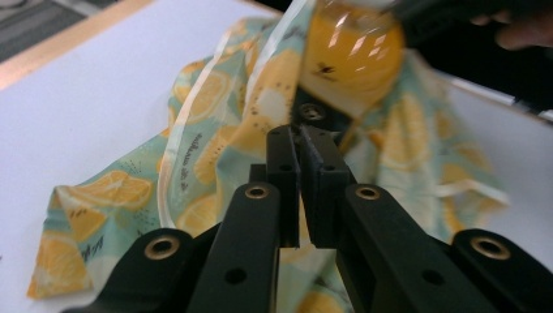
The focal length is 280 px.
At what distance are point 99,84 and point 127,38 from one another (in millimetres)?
75

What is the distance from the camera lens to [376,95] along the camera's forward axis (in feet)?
0.427

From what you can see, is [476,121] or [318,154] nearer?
[318,154]

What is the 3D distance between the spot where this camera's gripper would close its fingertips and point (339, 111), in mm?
37

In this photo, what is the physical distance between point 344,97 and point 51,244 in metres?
0.187

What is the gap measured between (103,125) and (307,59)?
0.652ft

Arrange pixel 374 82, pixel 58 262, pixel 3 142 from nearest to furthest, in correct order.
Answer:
pixel 374 82 < pixel 58 262 < pixel 3 142

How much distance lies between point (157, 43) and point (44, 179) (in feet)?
0.587

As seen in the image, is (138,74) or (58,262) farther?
(138,74)

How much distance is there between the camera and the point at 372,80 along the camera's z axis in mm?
131

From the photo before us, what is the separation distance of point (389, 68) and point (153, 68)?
9.57 inches

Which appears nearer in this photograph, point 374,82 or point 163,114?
point 374,82

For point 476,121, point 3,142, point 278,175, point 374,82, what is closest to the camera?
point 278,175

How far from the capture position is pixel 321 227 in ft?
0.275

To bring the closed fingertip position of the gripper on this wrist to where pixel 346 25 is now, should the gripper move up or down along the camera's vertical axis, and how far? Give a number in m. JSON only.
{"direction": "up", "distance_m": 0.057}

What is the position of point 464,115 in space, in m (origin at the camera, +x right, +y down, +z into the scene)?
(0.212, -0.047, 0.317)

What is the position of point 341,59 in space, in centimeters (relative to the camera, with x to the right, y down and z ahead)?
(3.0, -4.6, 13.2)

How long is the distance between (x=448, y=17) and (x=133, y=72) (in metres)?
0.270

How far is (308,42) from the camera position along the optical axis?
0.429 feet

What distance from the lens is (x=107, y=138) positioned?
23.6 cm

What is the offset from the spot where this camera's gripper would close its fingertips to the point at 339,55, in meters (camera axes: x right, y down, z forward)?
(0.025, -0.043, 0.025)

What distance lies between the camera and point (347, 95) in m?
0.129

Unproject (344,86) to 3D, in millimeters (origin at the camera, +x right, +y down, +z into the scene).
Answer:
(31, -32, 129)

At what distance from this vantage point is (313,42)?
0.131m

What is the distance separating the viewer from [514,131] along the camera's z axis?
314 millimetres

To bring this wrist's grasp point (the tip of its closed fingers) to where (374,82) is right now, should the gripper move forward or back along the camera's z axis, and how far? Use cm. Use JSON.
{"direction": "forward", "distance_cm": 2.2}

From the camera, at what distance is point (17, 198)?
0.200 metres
